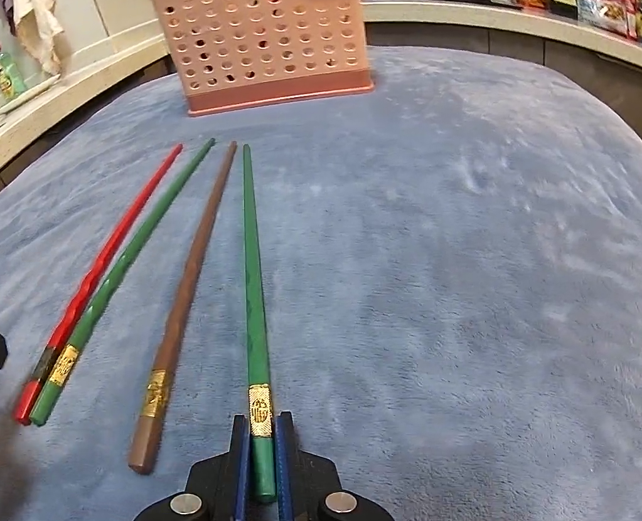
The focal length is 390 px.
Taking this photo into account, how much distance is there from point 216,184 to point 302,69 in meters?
0.172

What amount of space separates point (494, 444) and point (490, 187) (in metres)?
0.151

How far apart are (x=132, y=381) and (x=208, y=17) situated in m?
0.317

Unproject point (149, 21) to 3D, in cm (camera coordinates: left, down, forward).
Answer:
(43.2, -69.4, 85.9)

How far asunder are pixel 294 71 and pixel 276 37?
1.48 inches

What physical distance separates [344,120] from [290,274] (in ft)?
0.581

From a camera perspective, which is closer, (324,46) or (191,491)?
(191,491)

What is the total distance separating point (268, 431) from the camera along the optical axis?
4.48 inches

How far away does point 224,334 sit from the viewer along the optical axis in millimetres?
150

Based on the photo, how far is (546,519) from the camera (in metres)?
0.085

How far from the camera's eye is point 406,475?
0.103m

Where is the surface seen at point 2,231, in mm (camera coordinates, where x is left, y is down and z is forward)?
(281, -42, 264)

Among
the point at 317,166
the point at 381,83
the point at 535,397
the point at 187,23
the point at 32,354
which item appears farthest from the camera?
the point at 381,83

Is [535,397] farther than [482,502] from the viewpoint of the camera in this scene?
Yes

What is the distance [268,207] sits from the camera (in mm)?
215

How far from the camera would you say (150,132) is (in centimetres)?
35.0

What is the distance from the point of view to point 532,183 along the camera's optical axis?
213 mm

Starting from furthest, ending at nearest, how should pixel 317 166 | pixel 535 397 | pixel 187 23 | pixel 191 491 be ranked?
1. pixel 187 23
2. pixel 317 166
3. pixel 535 397
4. pixel 191 491

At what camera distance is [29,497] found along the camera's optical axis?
0.318 ft

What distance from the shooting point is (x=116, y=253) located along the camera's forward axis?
0.203m

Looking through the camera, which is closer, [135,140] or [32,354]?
[32,354]

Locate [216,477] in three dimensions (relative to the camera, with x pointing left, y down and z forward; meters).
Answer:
(0.024, 0.052, 0.081)

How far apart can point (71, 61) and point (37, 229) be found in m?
0.828
